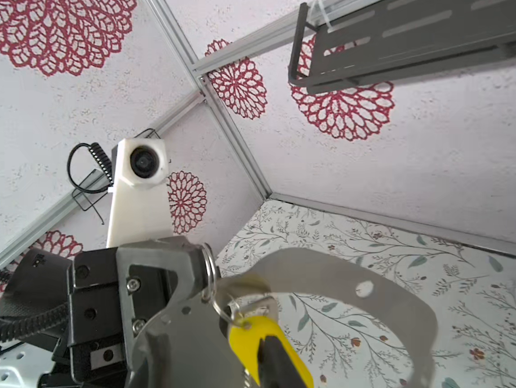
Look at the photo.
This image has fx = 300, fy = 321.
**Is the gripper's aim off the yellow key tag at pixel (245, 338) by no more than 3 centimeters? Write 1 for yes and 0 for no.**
1

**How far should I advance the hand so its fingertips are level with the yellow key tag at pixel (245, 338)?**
1.6 centimeters

